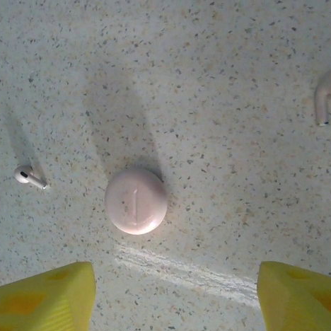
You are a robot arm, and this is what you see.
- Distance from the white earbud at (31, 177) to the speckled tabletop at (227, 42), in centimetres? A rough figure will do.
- 20 centimetres
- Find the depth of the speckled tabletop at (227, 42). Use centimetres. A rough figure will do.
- 19 centimetres
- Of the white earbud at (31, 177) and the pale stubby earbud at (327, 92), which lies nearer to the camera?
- The pale stubby earbud
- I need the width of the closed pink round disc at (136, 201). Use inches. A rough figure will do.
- 2 inches
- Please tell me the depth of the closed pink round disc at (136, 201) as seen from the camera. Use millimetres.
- 195 millimetres
